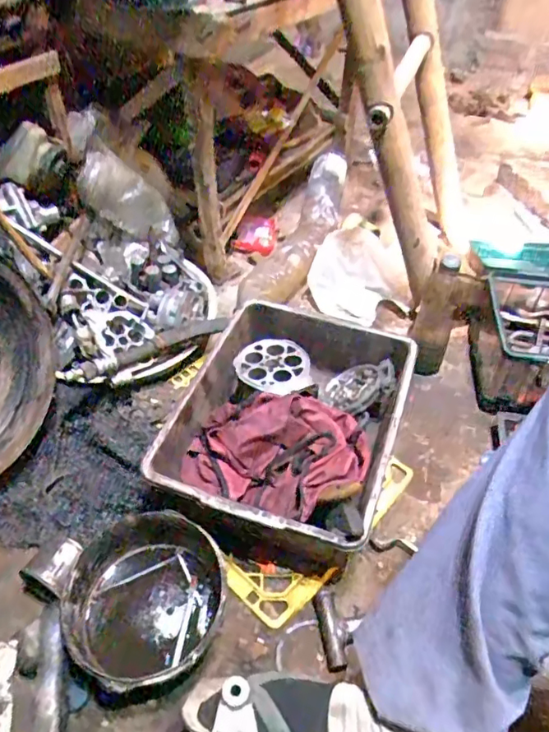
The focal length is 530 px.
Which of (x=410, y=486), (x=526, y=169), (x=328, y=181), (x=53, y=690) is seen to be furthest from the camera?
(x=526, y=169)

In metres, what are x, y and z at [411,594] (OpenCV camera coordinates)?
(0.126, 0.211, 0.493)

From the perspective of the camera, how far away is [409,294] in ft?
3.52

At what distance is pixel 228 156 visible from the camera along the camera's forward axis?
1002mm

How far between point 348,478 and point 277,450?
118mm

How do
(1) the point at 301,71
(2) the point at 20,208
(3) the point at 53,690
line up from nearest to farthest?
(3) the point at 53,690
(2) the point at 20,208
(1) the point at 301,71

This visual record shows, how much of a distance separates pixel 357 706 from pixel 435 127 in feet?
3.53

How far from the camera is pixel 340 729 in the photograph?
0.47m

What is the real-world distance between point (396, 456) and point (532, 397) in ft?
0.91

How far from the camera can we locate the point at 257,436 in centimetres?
76.4

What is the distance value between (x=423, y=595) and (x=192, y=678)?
0.32 m

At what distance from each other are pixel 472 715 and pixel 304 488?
30.3 cm

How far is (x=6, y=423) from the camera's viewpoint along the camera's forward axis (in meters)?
0.77

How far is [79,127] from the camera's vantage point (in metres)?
0.91

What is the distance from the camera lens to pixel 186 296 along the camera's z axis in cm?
96.6

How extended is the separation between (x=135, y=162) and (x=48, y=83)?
0.595 ft

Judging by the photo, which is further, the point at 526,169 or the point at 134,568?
the point at 526,169

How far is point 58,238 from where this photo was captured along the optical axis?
1.01 metres

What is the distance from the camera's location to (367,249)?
106.2 cm

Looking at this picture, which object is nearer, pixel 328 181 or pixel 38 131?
pixel 38 131

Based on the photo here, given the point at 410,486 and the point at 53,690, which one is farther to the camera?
the point at 410,486

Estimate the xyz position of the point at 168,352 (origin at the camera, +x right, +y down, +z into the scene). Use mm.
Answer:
(-178, -23, 901)

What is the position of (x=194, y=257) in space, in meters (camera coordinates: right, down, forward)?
(-0.169, -0.230, 1.126)
